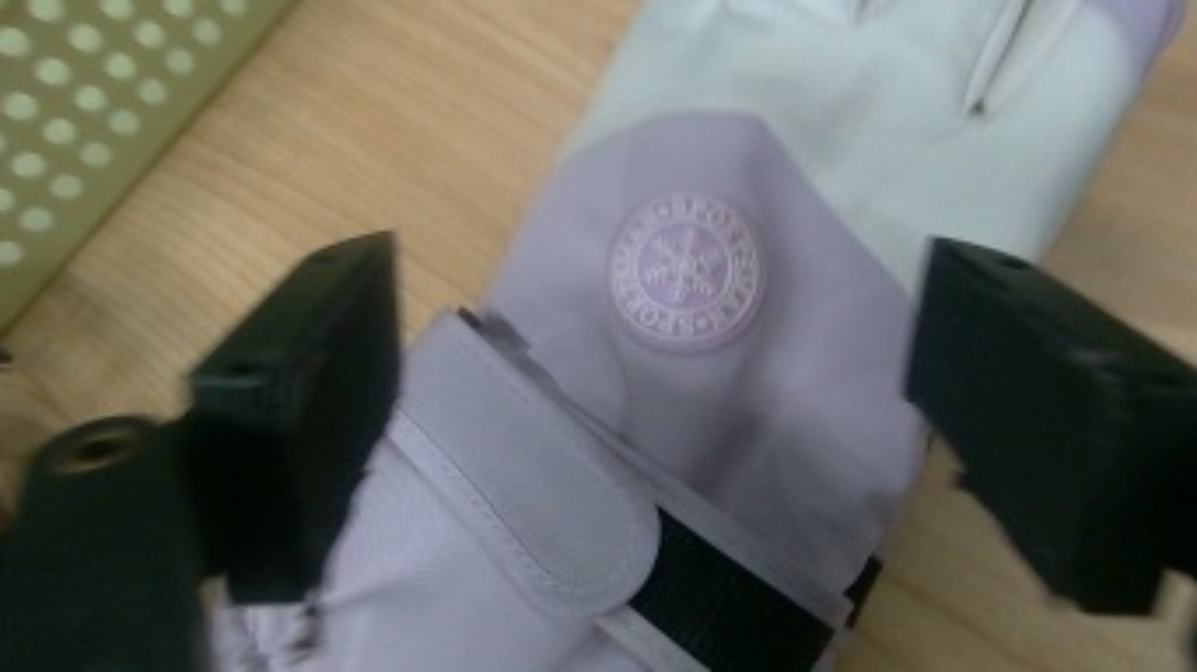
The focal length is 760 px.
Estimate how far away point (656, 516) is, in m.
0.12
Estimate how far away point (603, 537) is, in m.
0.12
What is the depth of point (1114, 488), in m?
0.07
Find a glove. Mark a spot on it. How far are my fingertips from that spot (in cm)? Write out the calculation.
Where the fingertips would meet: pixel (639, 309), depth ≈ 11.2 cm
Glove: pixel (715, 232), depth ≈ 13.7 cm
Ahead = object depth - fingertip depth = 13.7 - 11.2 = 2.5 cm
Right of the fingertips ≈ 1.6 cm
Down from the fingertips ≈ -1.2 cm
Straight-line distance = sqrt(ahead^2 + right^2 + down^2) = sqrt(2.5^2 + 1.6^2 + (-1.2)^2) = 3.2 cm
